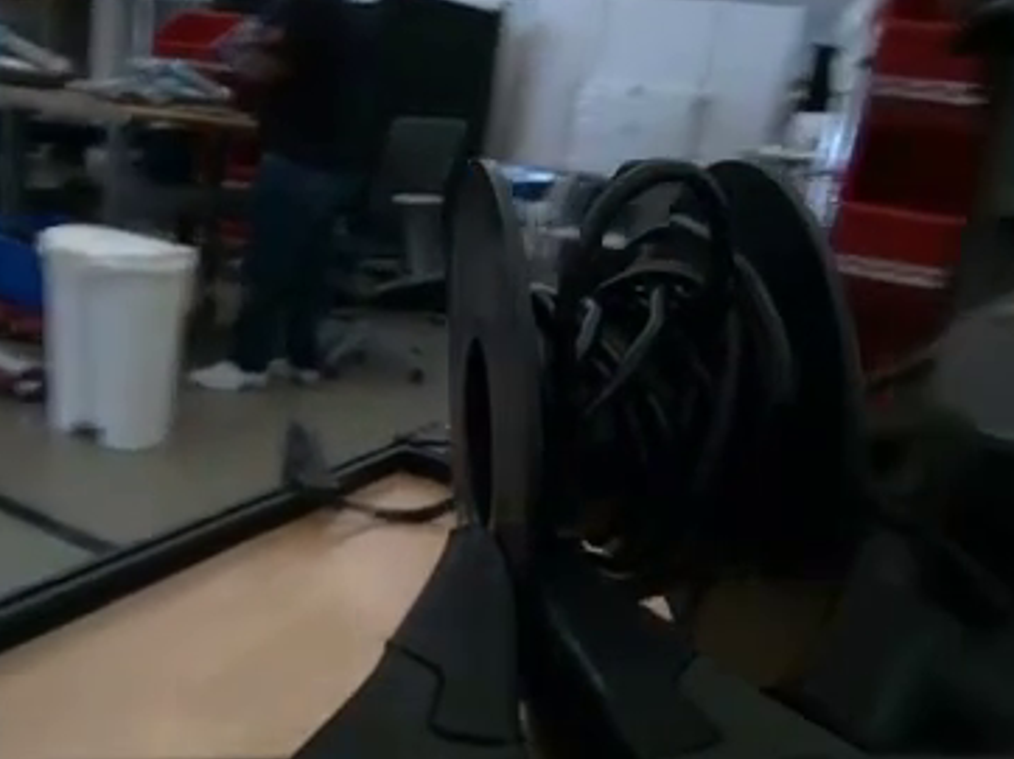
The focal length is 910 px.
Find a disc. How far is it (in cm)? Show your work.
Pixel: (810, 471)
Edge pixels: (774, 172), (820, 570)
Size in pixels = √((820 - 774)² + (570 - 172)²) = 401 px
True size ≈ 5.1 cm
Distance from the camera = focal length · true size / size in pixels = 910 · 5.1 / 401 = 11.6 cm
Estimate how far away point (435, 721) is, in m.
0.064
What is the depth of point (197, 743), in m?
0.394
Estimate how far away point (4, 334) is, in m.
3.379
